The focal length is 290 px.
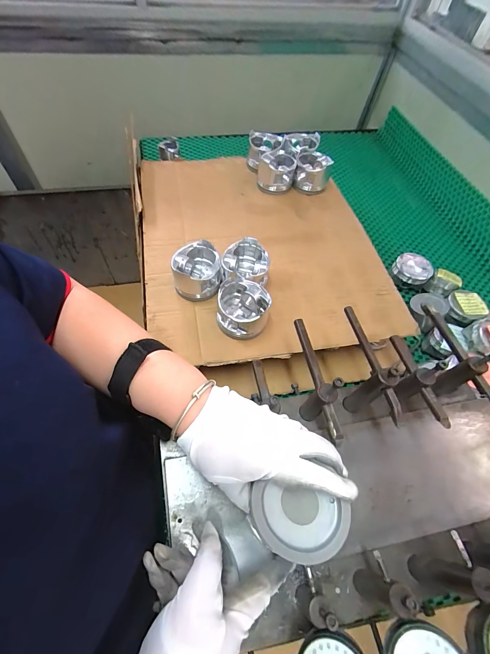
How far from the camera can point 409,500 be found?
317mm

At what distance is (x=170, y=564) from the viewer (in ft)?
0.774

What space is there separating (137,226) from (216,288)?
25.5 cm

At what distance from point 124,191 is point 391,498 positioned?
1.125m

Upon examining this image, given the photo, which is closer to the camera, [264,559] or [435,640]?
[435,640]

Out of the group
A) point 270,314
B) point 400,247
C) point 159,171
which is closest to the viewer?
point 270,314

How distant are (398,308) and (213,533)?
1.610 feet

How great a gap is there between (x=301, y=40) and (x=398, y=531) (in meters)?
1.246

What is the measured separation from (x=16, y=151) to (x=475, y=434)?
4.750ft

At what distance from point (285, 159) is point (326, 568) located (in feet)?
2.500

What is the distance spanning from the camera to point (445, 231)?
89.0 cm

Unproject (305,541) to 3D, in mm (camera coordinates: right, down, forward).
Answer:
(48, 177, 229)

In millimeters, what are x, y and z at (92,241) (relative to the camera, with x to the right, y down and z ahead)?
(-632, -343, 1163)

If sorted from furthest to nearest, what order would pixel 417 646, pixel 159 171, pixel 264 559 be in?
pixel 159 171 > pixel 264 559 > pixel 417 646

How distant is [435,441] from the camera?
14.24 inches

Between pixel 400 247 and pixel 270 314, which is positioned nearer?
pixel 270 314

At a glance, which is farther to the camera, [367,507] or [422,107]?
[422,107]

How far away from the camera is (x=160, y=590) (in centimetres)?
23.3

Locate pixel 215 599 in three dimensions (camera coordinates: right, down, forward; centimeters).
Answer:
(-2.3, 19.9, 19.6)

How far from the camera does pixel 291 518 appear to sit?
0.786 ft

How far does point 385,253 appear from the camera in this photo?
806 mm

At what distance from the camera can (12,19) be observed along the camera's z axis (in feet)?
2.656

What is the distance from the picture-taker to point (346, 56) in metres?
1.024
